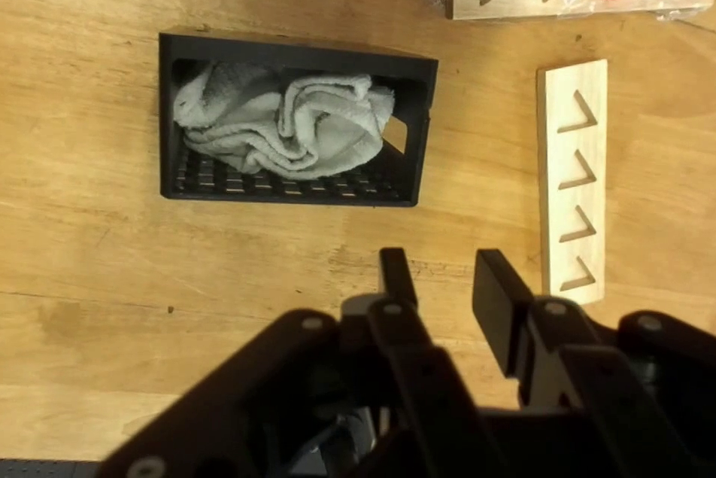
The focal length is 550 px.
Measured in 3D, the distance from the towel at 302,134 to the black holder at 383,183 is 5.6 centimetres.
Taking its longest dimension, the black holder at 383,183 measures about 13.2 centimetres.
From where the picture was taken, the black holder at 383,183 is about 32.2 centimetres away.
